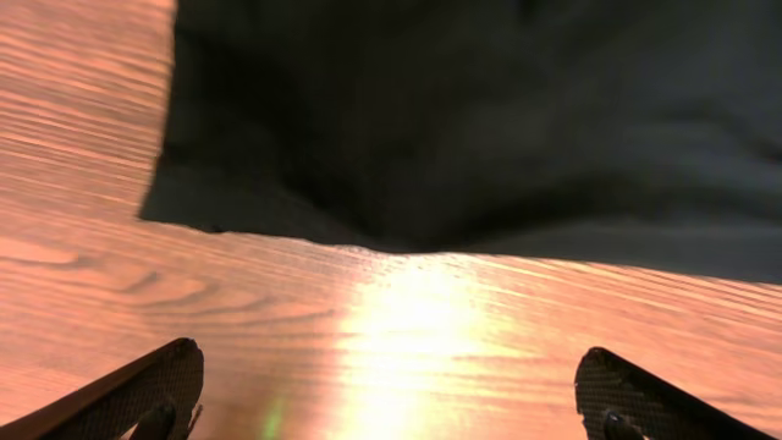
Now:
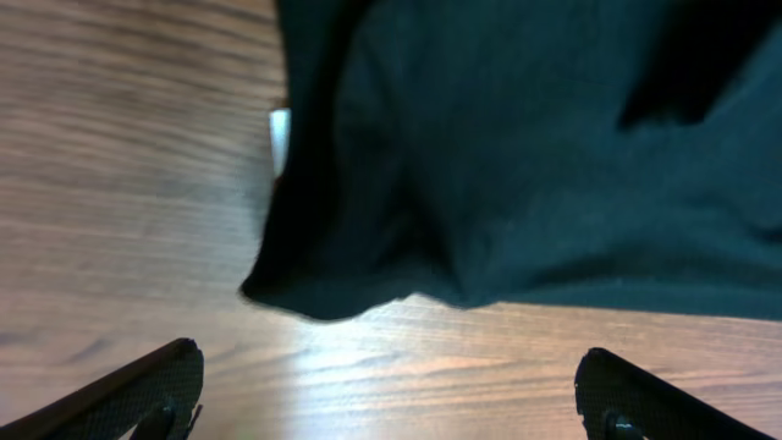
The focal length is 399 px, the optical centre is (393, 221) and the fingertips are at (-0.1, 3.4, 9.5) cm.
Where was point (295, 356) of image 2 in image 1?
[320, 315]
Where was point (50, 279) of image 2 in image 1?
[116, 208]
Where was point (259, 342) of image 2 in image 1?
[287, 296]
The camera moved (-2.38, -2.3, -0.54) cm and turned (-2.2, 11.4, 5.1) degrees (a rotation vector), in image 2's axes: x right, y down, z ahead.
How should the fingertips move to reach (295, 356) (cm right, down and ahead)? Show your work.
Match in image 1: (320, 315)
Lens distortion: small
Corrected for the turn = (320, 315) rotated by (2.2, -11.4, -5.1) degrees = (243, 314)
Shift in x = 243 - 295 = -52 px
Pixels from centre = 243 - 393 = -150 px
Depth = (focal length * move right - pixels from centre * move ahead) / shift = (399 * (-2.38) - (-150) * (-0.54)) / (-52) = (-949.62 - 81) / (-52) = -1030.62 / (-52) = 19.8 cm
Right of the camera = (x - centre x) * depth / focal length = (295 - 393) * 19.8 / 399 = -4.9 cm
Down from the camera = (y - centre y) * depth / focal length = (356 - 221) * 19.8 / 399 = 6.7 cm
Offset = (right, down, depth) - fingertips = (-4.9, 6.7, 19.8) - (-0.1, 3.4, 9.5) = (-4.8, 3.3, 10.3) cm
If I closed now, would that point be between the fingertips? no
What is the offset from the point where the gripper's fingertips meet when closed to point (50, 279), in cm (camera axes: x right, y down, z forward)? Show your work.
Match in image 1: (116, 208)
Lens distortion: small
Corrected for the turn = (116, 208) rotated by (2.2, -11.4, -5.1) degrees = (-24, 222)
Shift in x = -24 - 50 = -74 px
Pixels from centre = -24 - 393 = -417 px
Depth = (focal length * move right - pixels from centre * move ahead) / shift = (399 * (-2.38) - (-417) * (-0.54)) / (-74) = (-949.62 - 225.18) / (-74) = -1174.8 / (-74) = 15.9 cm
Right of the camera ~ -13.9 cm
Down from the camera ~ 2.3 cm
Offset = (right, down, depth) - fingertips = (-13.9, 2.3, 15.9) - (-0.1, 3.4, 9.5) = (-13.8, -1.1, 6.4) cm
If I closed now, would that point be between the fingertips? no
